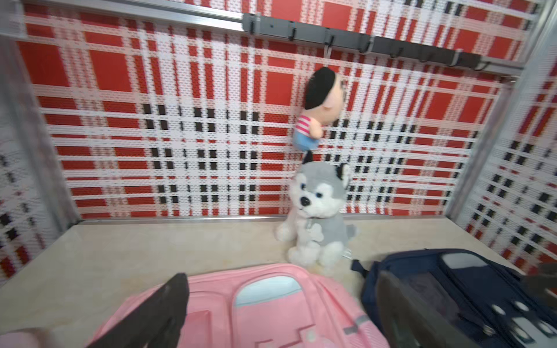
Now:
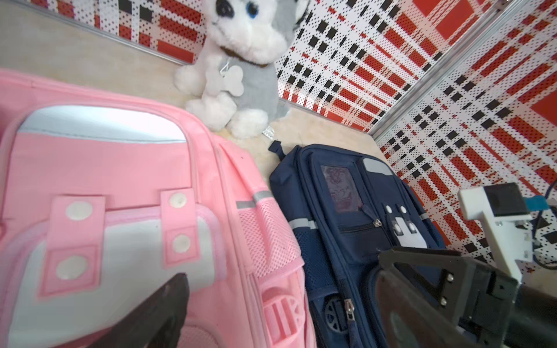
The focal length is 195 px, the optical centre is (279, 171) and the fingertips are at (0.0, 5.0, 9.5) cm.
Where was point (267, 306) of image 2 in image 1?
out of view
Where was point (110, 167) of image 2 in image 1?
[272, 318]
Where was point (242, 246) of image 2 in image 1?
out of view
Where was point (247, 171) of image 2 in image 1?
[343, 300]
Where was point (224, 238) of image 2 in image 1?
out of view
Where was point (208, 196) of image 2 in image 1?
[324, 328]
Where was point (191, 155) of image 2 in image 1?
[306, 298]
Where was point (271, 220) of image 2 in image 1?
[374, 343]
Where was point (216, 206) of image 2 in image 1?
[331, 336]
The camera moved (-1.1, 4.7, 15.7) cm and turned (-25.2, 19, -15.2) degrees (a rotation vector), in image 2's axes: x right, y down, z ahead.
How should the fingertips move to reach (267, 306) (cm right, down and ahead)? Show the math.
Match in image 1: out of view, so can't triangulate
Depth by eye ≈ 17.1 cm
Right of the camera ≈ -1.1 cm
Down from the camera ≈ 11.1 cm
Offset = (right, down, depth) − fingertips = (-1.1, 11.1, 17.1) − (0.0, 5.0, 9.5) = (-1.1, 6.1, 7.6) cm
Between the fingers? no
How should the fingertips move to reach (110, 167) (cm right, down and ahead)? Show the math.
Match in image 1: (272, 318)
Lens distortion: small
Without the rotation = (272, 318) rotated by (25.2, -19, 15.2) degrees = (187, 205)
Disparity in x = 187 − 110 = 77 px
Pixels from centre = 187 − 279 = -92 px
Depth = (focal length × move right − pixels from centre × move ahead) ÷ disparity = (195 × (-1.1) − (-92) × 15.7) ÷ 77 = (-214.5 − (-1444.4)) ÷ 77 = 1229.9 ÷ 77 = 16.0 cm
Right of the camera = (x − centre x) × depth ÷ focal length = (110 − 279) × 16.0 ÷ 195 = -13.9 cm
Down from the camera = (y − centre y) × depth ÷ focal length = (167 − 171) × 16.0 ÷ 195 = -0.3 cm
Offset = (right, down, depth) − fingertips = (-13.9, -0.3, 16.0) − (0.0, 5.0, 9.5) = (-13.9, -5.3, 6.5) cm
Between the fingers? no
